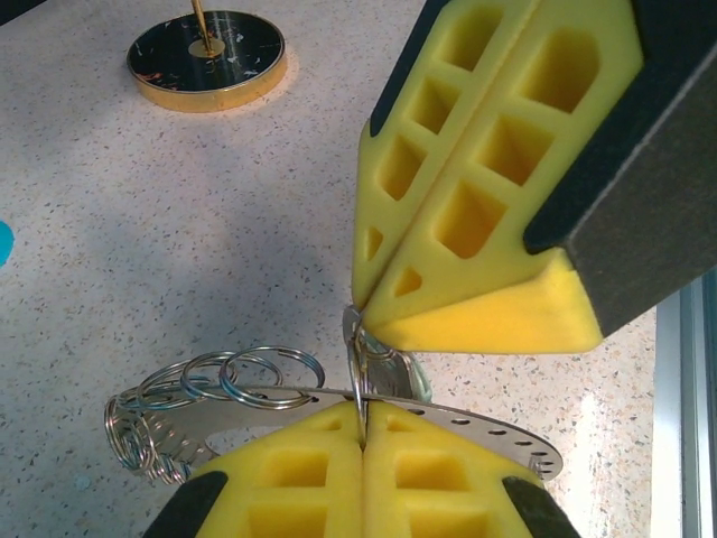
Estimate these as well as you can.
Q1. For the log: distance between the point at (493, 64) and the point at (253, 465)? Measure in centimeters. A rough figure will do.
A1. The Euclidean distance from the point at (493, 64) to the point at (253, 465) measures 7 cm.

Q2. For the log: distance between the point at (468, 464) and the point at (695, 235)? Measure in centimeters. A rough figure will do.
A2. The Euclidean distance from the point at (468, 464) to the point at (695, 235) measures 5 cm.

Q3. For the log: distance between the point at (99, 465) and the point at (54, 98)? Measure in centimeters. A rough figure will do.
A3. The Euclidean distance from the point at (99, 465) to the point at (54, 98) measures 36 cm.

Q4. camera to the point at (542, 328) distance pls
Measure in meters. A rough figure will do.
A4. In this image, the depth of the point at (542, 328) is roughly 0.07 m.

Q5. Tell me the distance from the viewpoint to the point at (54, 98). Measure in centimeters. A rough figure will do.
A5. Along the camera's viewing axis, the point at (54, 98) is 42 cm out.

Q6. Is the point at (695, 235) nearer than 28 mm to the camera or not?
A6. no

